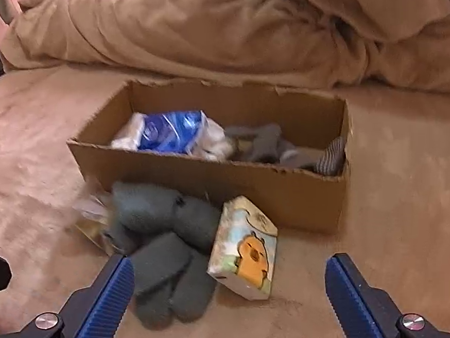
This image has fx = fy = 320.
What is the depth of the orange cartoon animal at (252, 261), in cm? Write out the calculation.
Physical span ≈ 3.8 cm
Opposite edges: (252, 231), (252, 285)
Apparent span = 285 - 231 = 54 px
Distance from the camera = focal length * physical span / apparent span = 320 * 3.8 / 54 = 22.5 cm
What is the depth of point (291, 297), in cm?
22.2
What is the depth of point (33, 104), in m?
0.52
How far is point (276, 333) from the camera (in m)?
0.20
